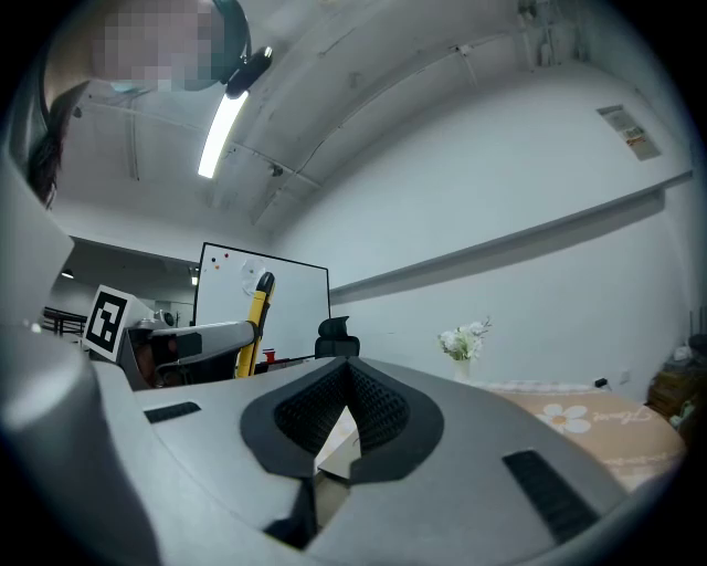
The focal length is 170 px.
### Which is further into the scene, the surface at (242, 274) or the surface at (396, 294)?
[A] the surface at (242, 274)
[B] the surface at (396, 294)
[B]

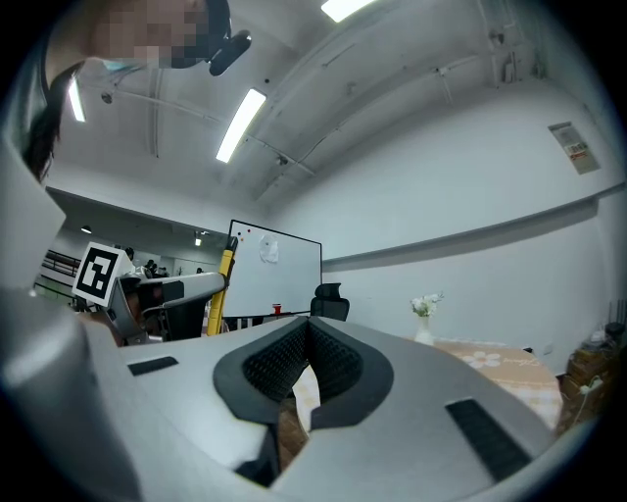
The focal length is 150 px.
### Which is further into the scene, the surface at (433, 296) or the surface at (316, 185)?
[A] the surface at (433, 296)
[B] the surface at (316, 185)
[B]

